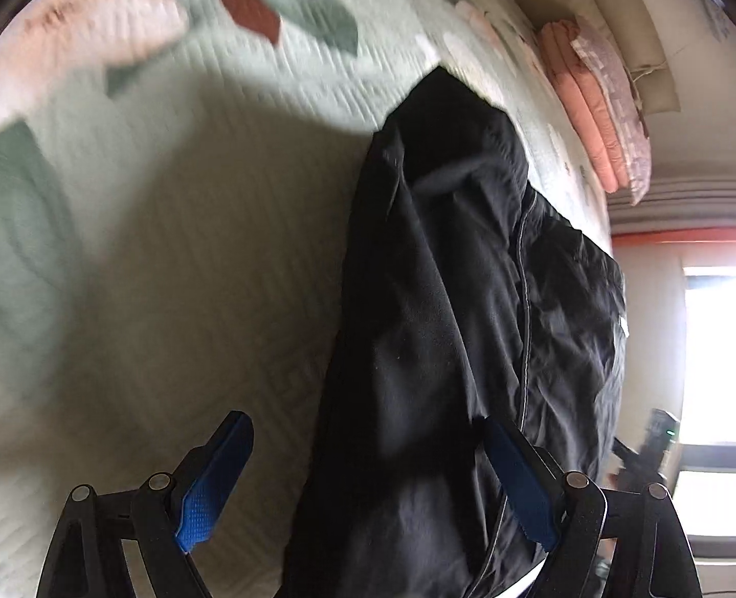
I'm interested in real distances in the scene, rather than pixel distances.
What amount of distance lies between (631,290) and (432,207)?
67.31 inches

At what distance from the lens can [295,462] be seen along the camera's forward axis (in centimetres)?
13.0

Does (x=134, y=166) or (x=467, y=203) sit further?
(x=467, y=203)

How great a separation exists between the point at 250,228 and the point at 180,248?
0.03m

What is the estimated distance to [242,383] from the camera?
0.393 feet

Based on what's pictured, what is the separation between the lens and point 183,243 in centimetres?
10.8

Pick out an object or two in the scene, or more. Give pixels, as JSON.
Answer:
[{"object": "bright window", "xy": [729, 351]}, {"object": "orange-red strip", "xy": [693, 236]}, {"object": "cream cushion", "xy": [627, 45]}]

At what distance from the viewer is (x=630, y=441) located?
3.305 feet

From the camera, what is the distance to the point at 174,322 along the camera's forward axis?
0.10 meters

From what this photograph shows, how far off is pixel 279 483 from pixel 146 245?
0.12 meters

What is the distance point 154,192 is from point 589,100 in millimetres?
1092

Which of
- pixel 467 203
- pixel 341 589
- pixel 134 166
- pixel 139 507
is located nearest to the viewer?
pixel 139 507

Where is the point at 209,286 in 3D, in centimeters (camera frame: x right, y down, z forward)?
(-6.3, -0.6, 11.5)

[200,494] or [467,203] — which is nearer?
[200,494]

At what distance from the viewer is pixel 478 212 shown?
0.14 m

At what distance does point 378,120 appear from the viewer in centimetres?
18.1

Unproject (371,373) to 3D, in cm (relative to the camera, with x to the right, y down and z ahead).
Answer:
(0.1, 2.3, 9.6)

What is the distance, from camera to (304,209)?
145 mm
